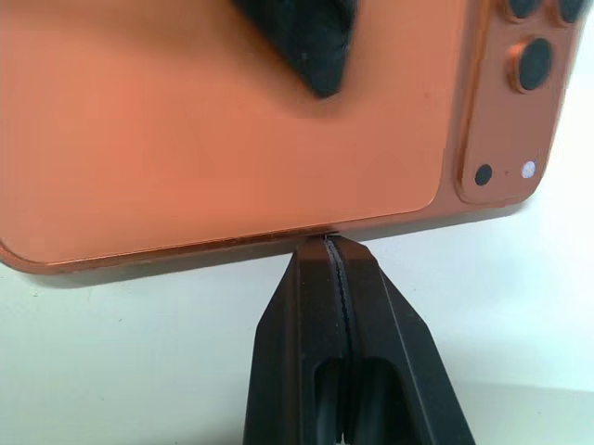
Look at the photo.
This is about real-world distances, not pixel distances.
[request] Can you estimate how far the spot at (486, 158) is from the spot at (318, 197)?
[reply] About 5.6 centimeters.
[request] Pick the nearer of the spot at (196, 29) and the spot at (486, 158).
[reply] The spot at (196, 29).
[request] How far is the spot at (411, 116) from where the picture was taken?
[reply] About 9.6 centimeters.
